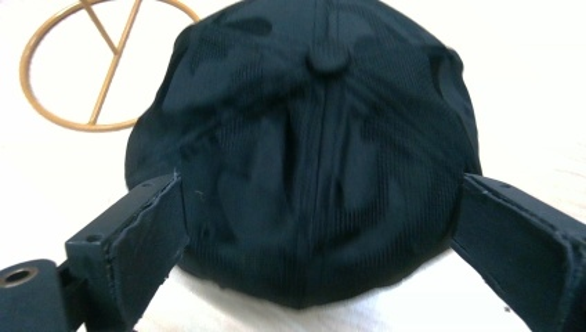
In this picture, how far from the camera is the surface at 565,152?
About 24.3 centimeters from the camera.
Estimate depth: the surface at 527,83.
Roughly 27.0 centimeters.
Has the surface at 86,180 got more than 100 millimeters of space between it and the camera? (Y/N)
Y.
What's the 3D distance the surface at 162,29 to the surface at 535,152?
Approximately 34.6 centimeters.
